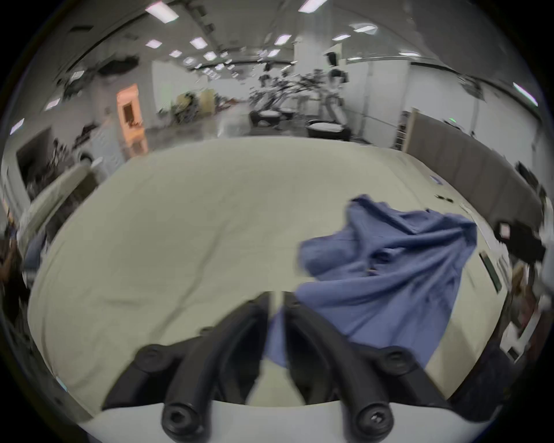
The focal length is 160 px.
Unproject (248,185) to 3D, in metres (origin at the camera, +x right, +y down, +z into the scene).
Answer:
(-0.076, -0.099, 0.424)

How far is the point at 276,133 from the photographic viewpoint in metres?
2.972

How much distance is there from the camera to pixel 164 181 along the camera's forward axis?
0.469m

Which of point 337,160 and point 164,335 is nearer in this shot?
point 164,335

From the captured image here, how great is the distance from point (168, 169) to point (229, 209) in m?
0.437

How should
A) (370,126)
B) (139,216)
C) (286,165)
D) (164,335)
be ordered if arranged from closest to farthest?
(164,335) < (139,216) < (286,165) < (370,126)

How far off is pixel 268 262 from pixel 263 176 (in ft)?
0.970

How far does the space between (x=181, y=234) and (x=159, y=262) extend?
2.89 inches

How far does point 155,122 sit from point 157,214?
7262mm

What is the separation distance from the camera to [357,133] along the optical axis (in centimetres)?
300.9

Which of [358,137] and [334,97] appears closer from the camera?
[334,97]

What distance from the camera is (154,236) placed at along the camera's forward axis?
0.279 m

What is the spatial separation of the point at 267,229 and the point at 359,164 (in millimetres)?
505

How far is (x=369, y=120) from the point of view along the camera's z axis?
252.1 cm

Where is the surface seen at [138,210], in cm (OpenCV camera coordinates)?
(-38.9, -3.4, 35.0)

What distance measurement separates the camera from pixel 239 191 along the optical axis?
1.308 feet

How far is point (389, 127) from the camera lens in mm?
2042

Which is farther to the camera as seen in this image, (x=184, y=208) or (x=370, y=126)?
(x=370, y=126)

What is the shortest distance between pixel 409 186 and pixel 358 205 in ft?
1.095

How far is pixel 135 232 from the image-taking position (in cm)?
28.6

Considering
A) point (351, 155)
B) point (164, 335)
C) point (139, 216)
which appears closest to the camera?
point (164, 335)

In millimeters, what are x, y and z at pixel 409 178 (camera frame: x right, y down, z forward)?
(558, -187, 526)

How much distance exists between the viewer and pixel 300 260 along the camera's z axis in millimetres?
246
